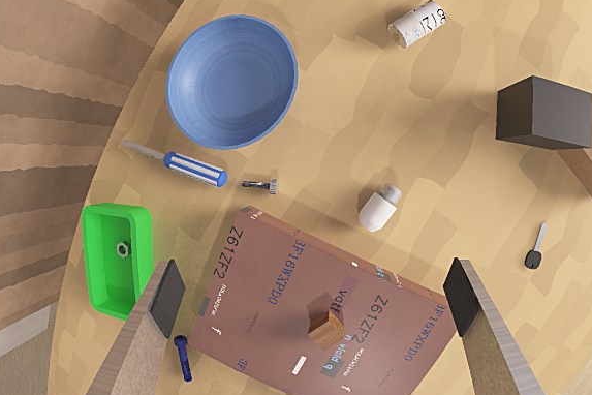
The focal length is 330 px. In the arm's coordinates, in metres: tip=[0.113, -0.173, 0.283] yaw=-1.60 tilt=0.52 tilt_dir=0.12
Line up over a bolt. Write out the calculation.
Bolt: at (263, 185)
Spot straight below the gripper: (332, 205)
Error right in the image ≈ -0.061 m
Error up in the image ≈ 0.018 m
Image right, in the arm's axes = (cos(yaw), sin(yaw)) = (cos(-1.60), sin(-1.60)) = (-0.029, -1.000)
Image up, in the arm's axes = (-sin(yaw), cos(yaw)) = (1.000, -0.029)
Move = error right × image right + error up × image up = -0.061 × (-0.029, -1.000) + 0.018 × (1.000, -0.029) = (0.020, 0.060) m
New position = tip + move = (0.113, -0.173) + (0.020, 0.060) = (0.133, -0.113) m
Length of the move = √(0.020² + 0.060²) = 0.063 m
Lined up before moving (within 0.02 m)? 0.063 ≥ 0.02, so no
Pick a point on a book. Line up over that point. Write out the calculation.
Book: at (297, 290)
Spot straight below the gripper: (332, 205)
Error right in the image ≈ -0.029 m
Error up in the image ≈ -0.071 m
Image right, in the arm's axes = (cos(yaw), sin(yaw)) = (cos(-1.60), sin(-1.60)) = (-0.029, -1.000)
Image up, in the arm's axes = (-sin(yaw), cos(yaw)) = (1.000, -0.029)
Move = error right × image right + error up × image up = -0.029 × (-0.029, -1.000) + (-0.071) × (1.000, -0.029) = (-0.070, 0.031) m
New position = tip + move = (0.113, -0.173) + (-0.070, 0.031) = (0.043, -0.142) m
Length of the move = √((-0.070)² + 0.031²) = 0.077 m
Lined up before moving (within 0.02 m)? 0.077 ≥ 0.02, so no
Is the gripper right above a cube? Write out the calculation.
Cube: at (326, 331)
Spot straight below the gripper: (332, 205)
Error right in the image ≈ -0.001 m
Error up in the image ≈ -0.098 m
Image right, in the arm's axes = (cos(yaw), sin(yaw)) = (cos(-1.60), sin(-1.60)) = (-0.029, -1.000)
Image up, in the arm's axes = (-sin(yaw), cos(yaw)) = (1.000, -0.029)
Move = error right × image right + error up × image up = -0.001 × (-0.029, -1.000) + (-0.098) × (1.000, -0.029) = (-0.098, 0.004) m
New position = tip + move = (0.113, -0.173) + (-0.098, 0.004) = (0.015, -0.169) m
Length of the move = √((-0.098)² + 0.004²) = 0.098 m
Lined up (within 0.02 m)? 0.098 ≥ 0.02, so no
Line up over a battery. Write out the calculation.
Battery: at (416, 24)
Spot straight below the gripper: (332, 205)
Error right in the image ≈ 0.078 m
Error up in the image ≈ 0.162 m
Image right, in the arm's axes = (cos(yaw), sin(yaw)) = (cos(-1.60), sin(-1.60)) = (-0.029, -1.000)
Image up, in the arm's axes = (-sin(yaw), cos(yaw)) = (1.000, -0.029)
Move = error right × image right + error up × image up = 0.078 × (-0.029, -1.000) + 0.162 × (1.000, -0.029) = (0.160, -0.083) m
New position = tip + move = (0.113, -0.173) + (0.160, -0.083) = (0.273, -0.256) m
Length of the move = √(0.160² + (-0.083)²) = 0.180 m
Lined up before moving (within 0.02 m)? 0.180 ≥ 0.02, so no
